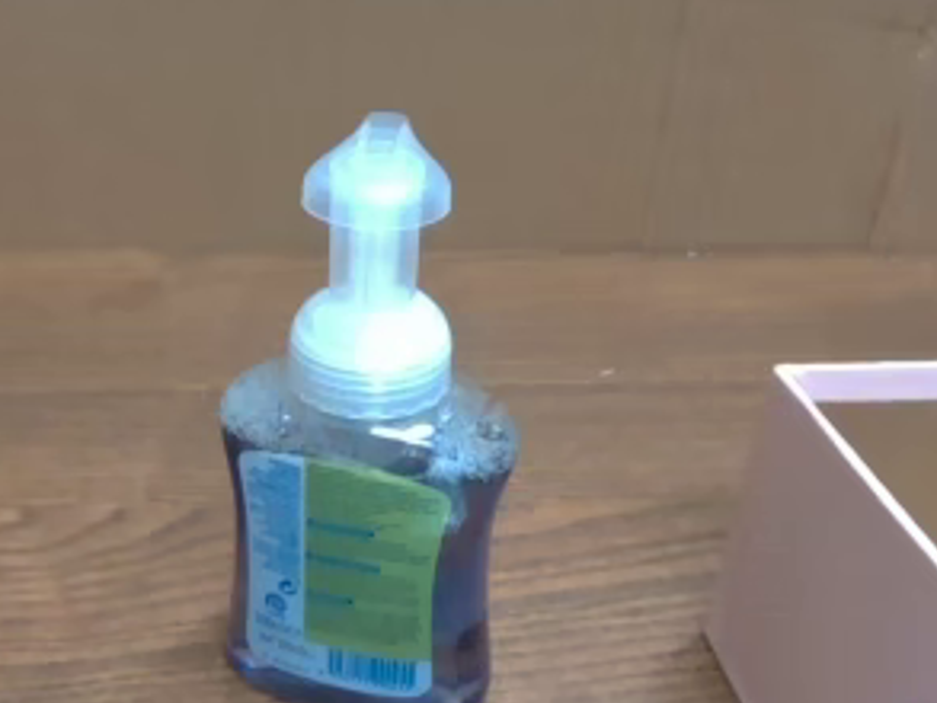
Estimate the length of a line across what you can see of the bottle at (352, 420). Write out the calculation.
Real size ≈ 7.6 cm
Edges: (222, 420), (510, 420)
Size in the image = 510 - 222 = 288 px
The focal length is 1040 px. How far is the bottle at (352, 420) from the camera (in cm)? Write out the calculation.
Distance from the camera = focal length · real size / size in the image = 1040 · 7.6 / 288 = 27.4 cm
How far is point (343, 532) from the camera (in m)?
0.27
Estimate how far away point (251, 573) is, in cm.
29.7
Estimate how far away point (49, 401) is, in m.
0.46
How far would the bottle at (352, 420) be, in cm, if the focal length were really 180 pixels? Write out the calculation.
Distance from the camera = focal length · real size / size in the image = 180 · 7.6 / 288 = 4.8 cm
